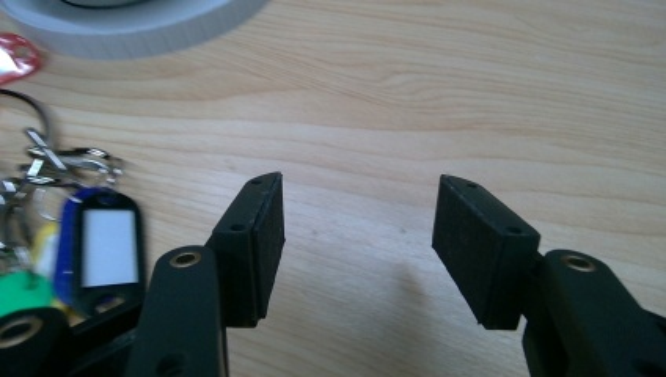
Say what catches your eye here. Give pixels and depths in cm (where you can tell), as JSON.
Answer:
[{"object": "wire rings", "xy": [54, 161]}, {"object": "blue tag", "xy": [106, 248], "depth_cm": 12.0}]

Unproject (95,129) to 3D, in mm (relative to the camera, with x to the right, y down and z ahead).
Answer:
(-109, -27, 155)

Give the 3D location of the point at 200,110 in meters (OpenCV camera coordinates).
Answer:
(-0.063, -0.037, 0.161)

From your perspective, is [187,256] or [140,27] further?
[140,27]

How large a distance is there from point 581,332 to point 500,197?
0.311 feet

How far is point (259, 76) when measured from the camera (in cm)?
17.3

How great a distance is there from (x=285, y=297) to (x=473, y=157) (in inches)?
3.86

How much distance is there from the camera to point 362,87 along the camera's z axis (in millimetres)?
170

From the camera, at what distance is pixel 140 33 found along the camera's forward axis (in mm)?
171

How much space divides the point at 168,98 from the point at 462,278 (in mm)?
153

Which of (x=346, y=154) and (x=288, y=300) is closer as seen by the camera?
(x=288, y=300)

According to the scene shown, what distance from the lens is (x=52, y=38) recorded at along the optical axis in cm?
17.4

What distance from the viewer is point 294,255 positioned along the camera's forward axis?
12.6 centimetres

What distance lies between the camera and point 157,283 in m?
0.061

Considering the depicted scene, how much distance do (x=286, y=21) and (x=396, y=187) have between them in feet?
0.409

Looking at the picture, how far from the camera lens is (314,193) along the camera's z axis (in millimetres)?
139

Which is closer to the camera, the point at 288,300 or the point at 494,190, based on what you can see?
the point at 288,300

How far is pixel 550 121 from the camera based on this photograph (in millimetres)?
160
